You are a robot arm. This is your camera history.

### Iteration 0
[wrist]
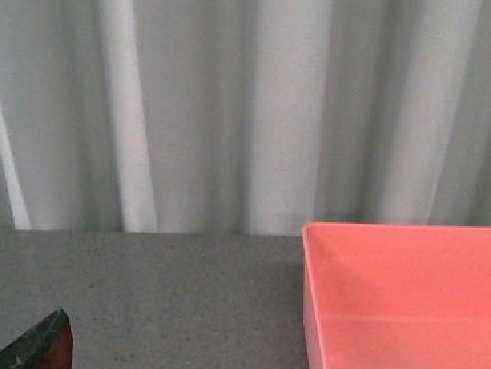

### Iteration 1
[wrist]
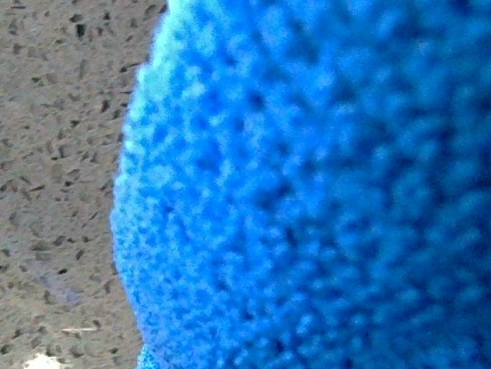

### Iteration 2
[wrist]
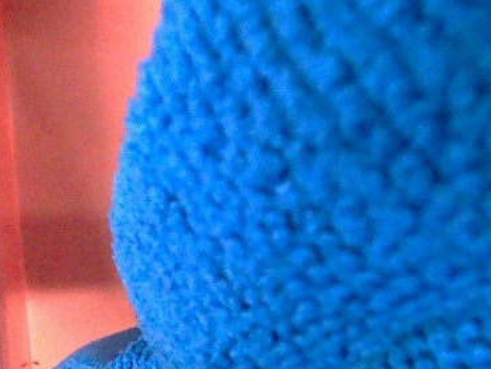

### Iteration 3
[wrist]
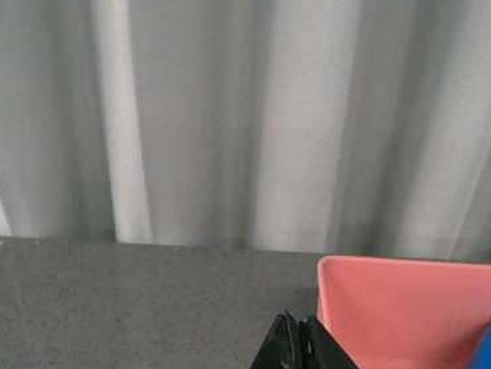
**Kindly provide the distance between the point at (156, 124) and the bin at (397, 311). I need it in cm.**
approx 28.3 cm

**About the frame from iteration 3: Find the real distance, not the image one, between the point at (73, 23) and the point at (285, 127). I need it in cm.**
About 22.8 cm.

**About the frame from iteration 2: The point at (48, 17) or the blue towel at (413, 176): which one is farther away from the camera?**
Probably the point at (48, 17).

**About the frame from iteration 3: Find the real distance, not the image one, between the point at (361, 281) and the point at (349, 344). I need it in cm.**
My estimate is 6.8 cm.

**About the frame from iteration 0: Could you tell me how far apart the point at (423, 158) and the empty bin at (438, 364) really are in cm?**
Around 23.5 cm.

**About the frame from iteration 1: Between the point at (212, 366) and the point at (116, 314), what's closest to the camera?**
The nearer one is the point at (212, 366).

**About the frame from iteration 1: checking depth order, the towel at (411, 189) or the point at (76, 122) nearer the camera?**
The towel at (411, 189) is closer to the camera.

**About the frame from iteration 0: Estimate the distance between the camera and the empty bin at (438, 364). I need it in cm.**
I'd say 47.2 cm.

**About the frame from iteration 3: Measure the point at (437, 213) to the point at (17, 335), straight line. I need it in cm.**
Best guess: 43.0 cm.

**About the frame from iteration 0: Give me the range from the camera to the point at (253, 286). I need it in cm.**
I'd say 57.7 cm.

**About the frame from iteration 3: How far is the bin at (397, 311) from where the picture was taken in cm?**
44.2 cm.

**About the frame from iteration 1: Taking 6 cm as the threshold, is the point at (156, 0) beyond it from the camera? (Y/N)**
Y.

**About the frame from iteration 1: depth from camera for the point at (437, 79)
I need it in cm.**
The camera is 4.3 cm from the point at (437, 79).

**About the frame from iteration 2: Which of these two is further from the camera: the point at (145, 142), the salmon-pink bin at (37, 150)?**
The salmon-pink bin at (37, 150) lies farther out.

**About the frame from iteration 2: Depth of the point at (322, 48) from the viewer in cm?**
Its depth is about 5.0 cm.

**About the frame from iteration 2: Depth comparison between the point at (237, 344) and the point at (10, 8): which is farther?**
The point at (10, 8), I'd say.

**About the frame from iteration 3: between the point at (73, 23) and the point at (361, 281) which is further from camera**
It would be the point at (73, 23).

